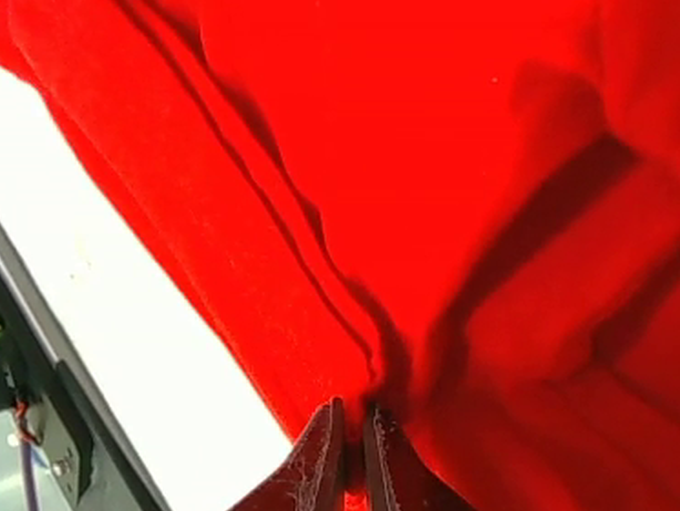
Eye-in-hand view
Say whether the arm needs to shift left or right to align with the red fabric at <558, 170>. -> Right
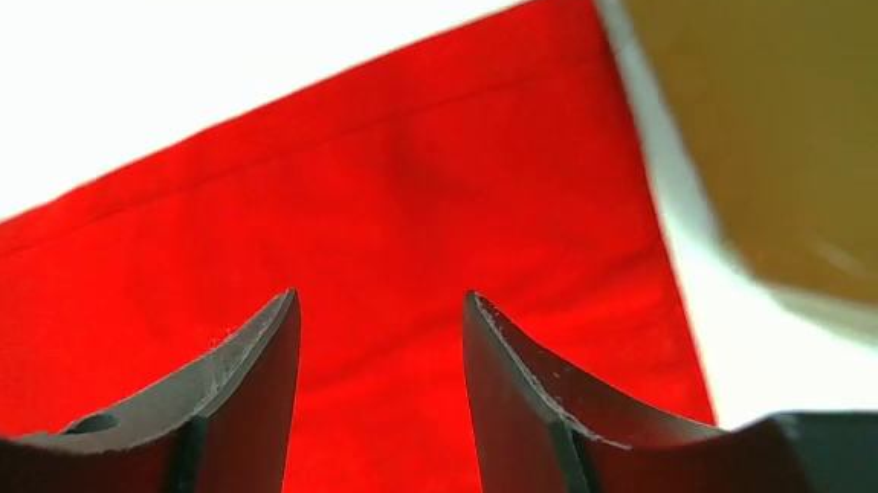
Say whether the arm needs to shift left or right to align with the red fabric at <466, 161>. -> Right
